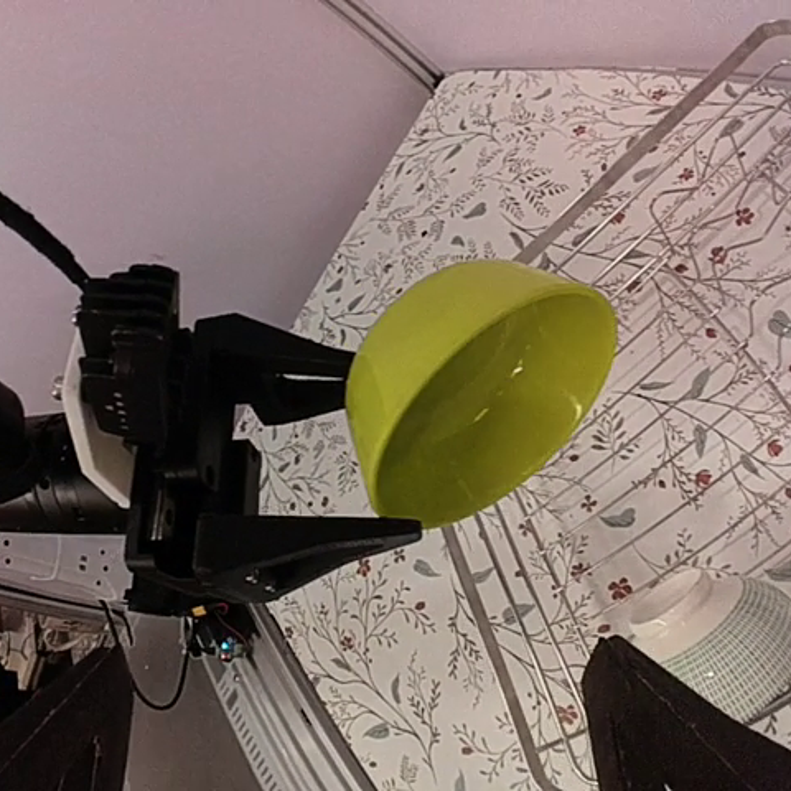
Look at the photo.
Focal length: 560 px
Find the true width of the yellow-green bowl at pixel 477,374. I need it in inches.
Around 3.6 inches.
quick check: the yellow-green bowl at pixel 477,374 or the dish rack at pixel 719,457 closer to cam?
The yellow-green bowl.
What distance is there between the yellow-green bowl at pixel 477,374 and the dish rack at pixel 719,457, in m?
Around 0.219 meters.
